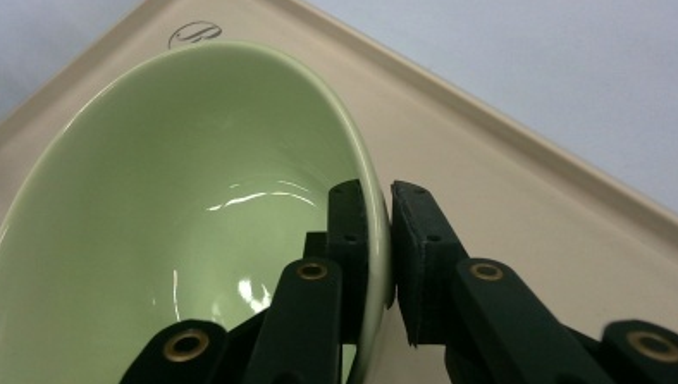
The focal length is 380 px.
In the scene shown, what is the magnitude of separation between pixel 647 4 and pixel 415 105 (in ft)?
0.392

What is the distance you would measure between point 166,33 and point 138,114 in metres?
0.182

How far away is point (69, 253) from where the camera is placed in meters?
0.105

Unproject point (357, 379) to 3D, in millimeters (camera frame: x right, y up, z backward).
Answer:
(3, -34, -67)

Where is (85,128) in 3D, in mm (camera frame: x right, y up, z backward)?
(-69, 17, -102)

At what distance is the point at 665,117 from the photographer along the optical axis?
152 mm

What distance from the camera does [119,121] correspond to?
10.0 centimetres

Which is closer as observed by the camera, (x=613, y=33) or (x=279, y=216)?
(x=279, y=216)

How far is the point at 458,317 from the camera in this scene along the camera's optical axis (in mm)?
68

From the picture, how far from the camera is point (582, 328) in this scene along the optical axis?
131 millimetres

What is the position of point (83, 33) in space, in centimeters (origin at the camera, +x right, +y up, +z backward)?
(-18.6, 11.5, -27.1)

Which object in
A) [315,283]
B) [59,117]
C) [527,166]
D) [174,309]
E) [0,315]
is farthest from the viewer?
[59,117]

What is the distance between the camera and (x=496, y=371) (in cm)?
5.1

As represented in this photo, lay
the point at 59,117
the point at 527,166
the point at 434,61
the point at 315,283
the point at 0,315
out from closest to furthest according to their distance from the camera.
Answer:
the point at 315,283 < the point at 0,315 < the point at 527,166 < the point at 434,61 < the point at 59,117

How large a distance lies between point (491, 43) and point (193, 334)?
18.9cm

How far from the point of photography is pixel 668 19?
0.168 metres

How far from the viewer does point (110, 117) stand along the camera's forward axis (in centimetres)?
9.9

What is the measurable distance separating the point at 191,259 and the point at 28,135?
192mm

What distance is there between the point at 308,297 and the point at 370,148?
0.125m

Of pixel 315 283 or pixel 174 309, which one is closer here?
pixel 315 283

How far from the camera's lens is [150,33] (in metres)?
0.250

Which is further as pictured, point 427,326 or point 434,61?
point 434,61

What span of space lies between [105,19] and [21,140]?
104mm
